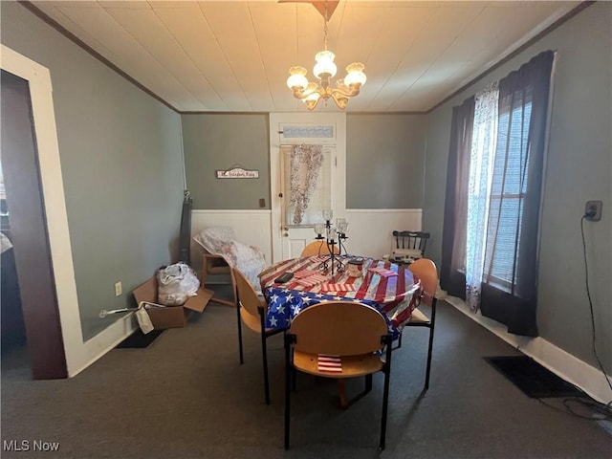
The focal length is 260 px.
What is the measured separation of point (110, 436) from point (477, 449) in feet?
6.32

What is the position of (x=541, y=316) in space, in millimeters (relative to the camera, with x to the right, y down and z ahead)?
(1797, 660, 2012)

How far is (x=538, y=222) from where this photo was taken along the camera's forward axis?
6.48 feet

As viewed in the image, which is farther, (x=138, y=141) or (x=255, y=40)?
(x=138, y=141)

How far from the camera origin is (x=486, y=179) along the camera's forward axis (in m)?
2.46

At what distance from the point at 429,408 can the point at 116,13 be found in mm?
3179

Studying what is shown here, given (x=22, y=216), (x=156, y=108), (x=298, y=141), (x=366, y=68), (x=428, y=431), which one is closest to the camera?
(x=428, y=431)

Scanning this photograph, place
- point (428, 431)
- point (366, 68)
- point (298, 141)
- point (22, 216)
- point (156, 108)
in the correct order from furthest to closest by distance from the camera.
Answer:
1. point (298, 141)
2. point (156, 108)
3. point (366, 68)
4. point (22, 216)
5. point (428, 431)

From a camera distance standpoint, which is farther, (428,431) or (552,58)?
(552,58)

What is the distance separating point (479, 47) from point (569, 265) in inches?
70.8

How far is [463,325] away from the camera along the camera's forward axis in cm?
261

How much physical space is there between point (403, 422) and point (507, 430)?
55 cm

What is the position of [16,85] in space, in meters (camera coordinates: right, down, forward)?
(-1.76, -0.88, 1.61)

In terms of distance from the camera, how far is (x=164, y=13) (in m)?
1.71

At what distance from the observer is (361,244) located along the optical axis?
4035mm

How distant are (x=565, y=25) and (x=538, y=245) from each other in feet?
4.95

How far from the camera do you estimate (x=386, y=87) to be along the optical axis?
2912 mm

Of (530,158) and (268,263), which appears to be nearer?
(530,158)

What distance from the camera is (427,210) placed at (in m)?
3.77

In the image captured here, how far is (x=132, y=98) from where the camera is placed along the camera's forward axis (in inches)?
104

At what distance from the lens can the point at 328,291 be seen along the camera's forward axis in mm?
1511

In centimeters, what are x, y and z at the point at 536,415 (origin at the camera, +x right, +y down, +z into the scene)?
(134, 108, 154)

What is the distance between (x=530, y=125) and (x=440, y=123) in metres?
1.62
